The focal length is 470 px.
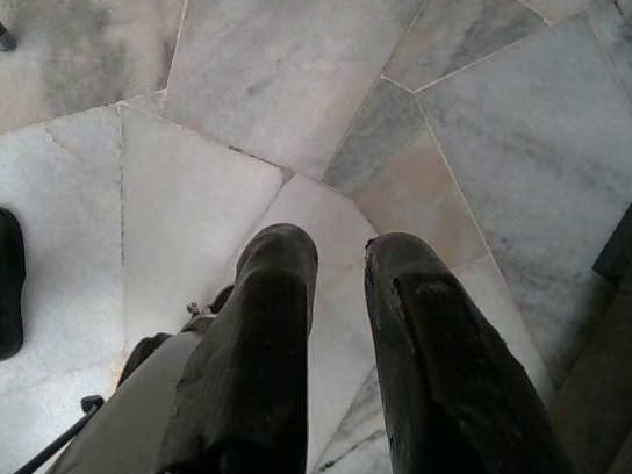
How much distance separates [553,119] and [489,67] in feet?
0.389

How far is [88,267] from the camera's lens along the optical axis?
2.003 feet

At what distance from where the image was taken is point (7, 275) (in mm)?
575

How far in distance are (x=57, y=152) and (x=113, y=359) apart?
0.923 feet

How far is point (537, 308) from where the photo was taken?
2.228 ft

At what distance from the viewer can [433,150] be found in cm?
64.5

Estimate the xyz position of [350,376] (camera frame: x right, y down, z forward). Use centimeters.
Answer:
(4.7, 19.5, 65.4)

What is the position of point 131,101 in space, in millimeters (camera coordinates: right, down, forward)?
(-241, -176, 593)

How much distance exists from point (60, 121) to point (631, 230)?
2.512ft

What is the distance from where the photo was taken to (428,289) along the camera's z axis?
0.069m

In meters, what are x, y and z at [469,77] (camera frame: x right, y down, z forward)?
(0.214, -0.223, 0.646)

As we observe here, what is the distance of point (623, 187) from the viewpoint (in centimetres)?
68.1

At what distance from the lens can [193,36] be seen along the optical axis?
60.1cm

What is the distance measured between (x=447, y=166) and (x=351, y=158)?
13.7 cm

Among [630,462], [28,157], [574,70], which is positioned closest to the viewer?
[630,462]

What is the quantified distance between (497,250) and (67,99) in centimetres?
61.5

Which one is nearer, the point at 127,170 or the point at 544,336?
the point at 127,170

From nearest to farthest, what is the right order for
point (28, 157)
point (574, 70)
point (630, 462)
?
point (630, 462), point (28, 157), point (574, 70)

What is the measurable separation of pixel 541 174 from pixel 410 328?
0.681m

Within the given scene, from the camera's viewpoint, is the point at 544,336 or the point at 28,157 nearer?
the point at 28,157

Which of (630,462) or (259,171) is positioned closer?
(630,462)

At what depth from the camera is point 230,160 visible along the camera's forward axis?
0.615 metres

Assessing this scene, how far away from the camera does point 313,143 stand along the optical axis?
62.7 centimetres
